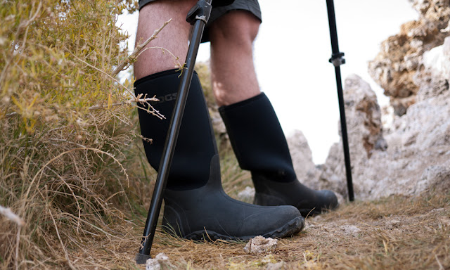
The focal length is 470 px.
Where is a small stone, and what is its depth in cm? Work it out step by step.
Pixel: (260, 245)
Opposite edges: (244, 247), (276, 242)
Span in pixels = sqrt((276 - 244)^2 + (247 - 242)^2) = 32 px
Real span ≈ 6.7 cm
Distance from the camera = focal length * real span / span in pixels = 470 * 6.7 / 32 = 98.4 cm
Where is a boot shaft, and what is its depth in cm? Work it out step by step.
Pixel: (189, 133)
Opposite edges: (159, 72), (196, 186)
Span in pixels = sqrt((196 - 159)^2 + (186 - 72)^2) = 120 px
Real span ≈ 27.5 cm
Distance from the camera = focal length * real span / span in pixels = 470 * 27.5 / 120 = 107.7 cm
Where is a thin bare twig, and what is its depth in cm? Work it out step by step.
Pixel: (138, 50)
Opposite edges: (111, 75), (171, 19)
Span in pixels = sqrt((171 - 111)^2 + (75 - 19)^2) = 82 px
Real span ≈ 16.6 cm
Distance from the camera = focal length * real span / span in pixels = 470 * 16.6 / 82 = 95.1 cm
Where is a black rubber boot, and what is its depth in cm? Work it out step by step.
Pixel: (202, 174)
Opposite edges: (140, 79), (245, 238)
Span in pixels = sqrt((245 - 140)^2 + (238 - 79)^2) = 191 px
Real span ≈ 43.7 cm
Distance from the camera = focal length * real span / span in pixels = 470 * 43.7 / 191 = 107.5 cm
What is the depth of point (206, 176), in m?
1.093
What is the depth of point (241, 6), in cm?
130.5
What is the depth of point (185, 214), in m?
1.088
